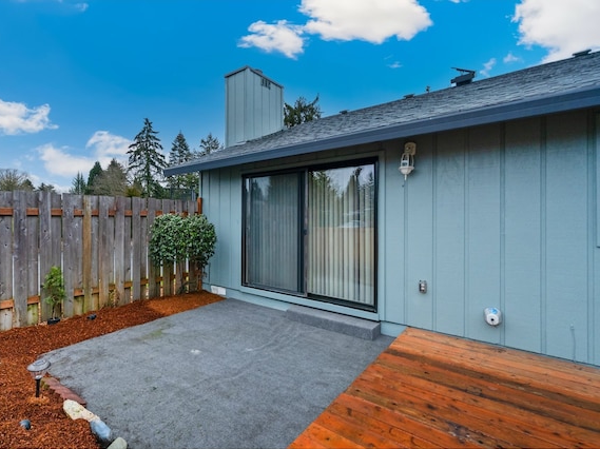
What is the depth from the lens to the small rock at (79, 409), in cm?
188.3
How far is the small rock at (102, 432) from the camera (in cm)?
169.4
